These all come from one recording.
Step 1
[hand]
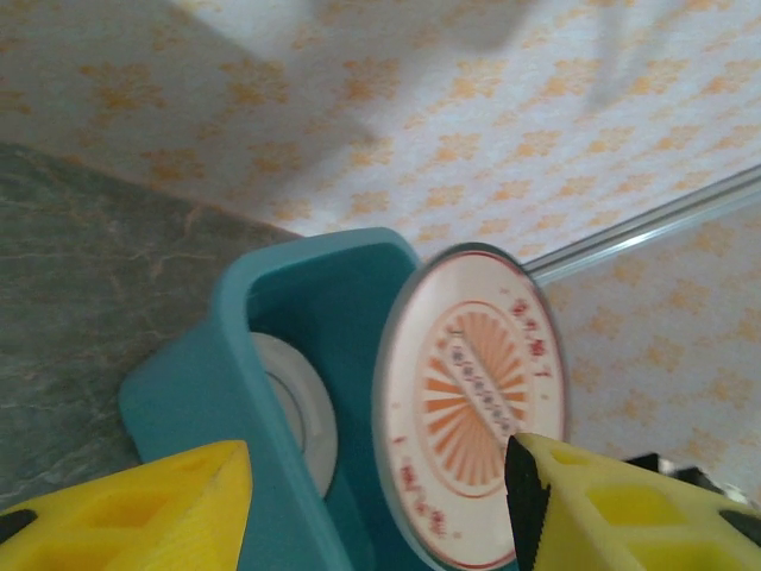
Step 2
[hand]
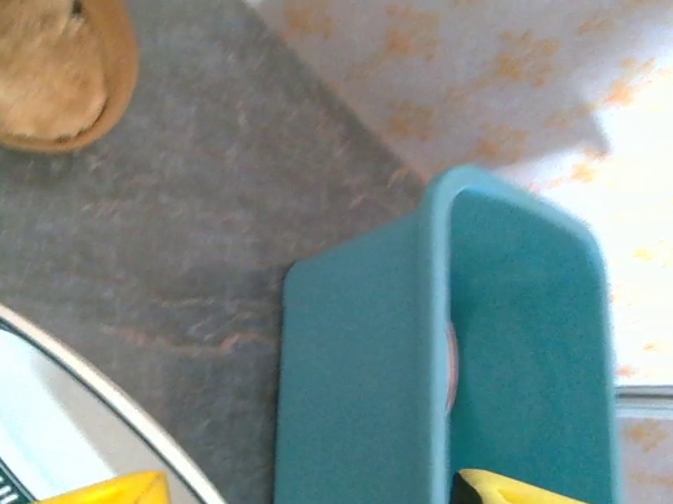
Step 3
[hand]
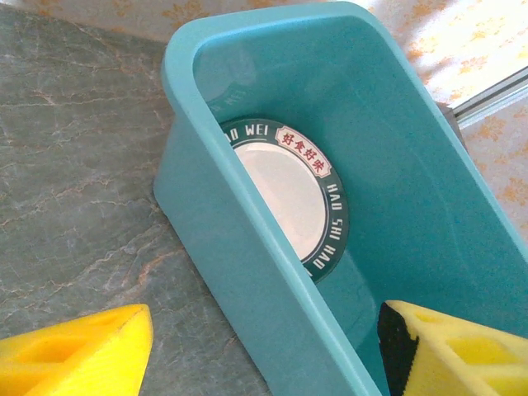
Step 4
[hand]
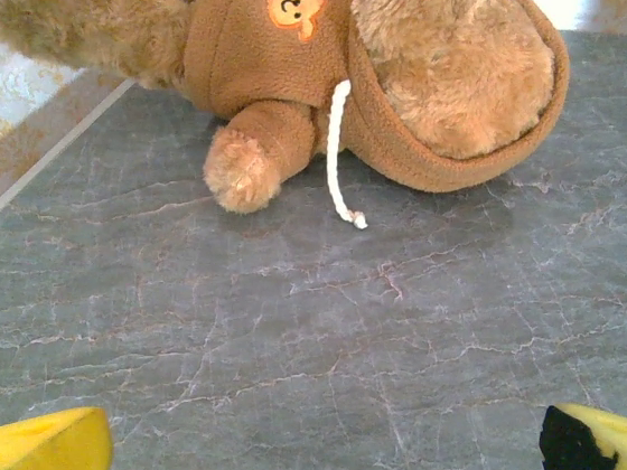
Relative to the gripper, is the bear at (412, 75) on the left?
No
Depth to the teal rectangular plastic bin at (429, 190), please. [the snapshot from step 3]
31.3cm
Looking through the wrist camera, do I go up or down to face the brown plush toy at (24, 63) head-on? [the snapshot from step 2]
Up
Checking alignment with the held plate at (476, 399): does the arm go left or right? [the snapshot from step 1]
Right
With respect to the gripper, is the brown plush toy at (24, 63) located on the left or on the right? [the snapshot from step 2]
Left
